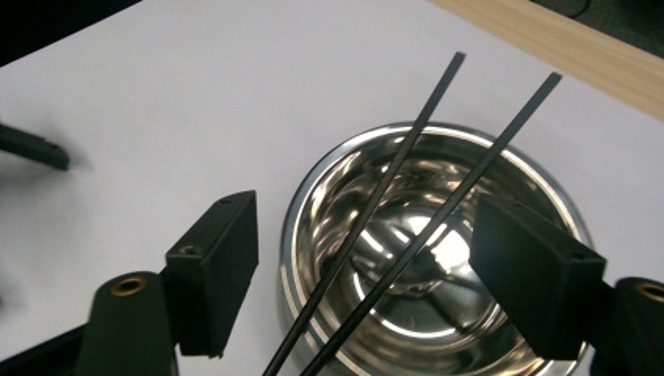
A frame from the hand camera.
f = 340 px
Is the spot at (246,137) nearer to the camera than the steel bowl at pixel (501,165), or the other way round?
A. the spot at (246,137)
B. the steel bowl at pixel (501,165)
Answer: B
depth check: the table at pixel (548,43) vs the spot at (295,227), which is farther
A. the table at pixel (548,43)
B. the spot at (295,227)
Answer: A
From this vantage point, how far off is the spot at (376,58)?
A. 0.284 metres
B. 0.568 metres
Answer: A
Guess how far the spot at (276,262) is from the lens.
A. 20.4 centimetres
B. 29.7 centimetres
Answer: A
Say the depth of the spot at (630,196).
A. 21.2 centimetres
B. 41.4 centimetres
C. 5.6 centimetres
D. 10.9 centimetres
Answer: A
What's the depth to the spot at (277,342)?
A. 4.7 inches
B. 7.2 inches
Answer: B
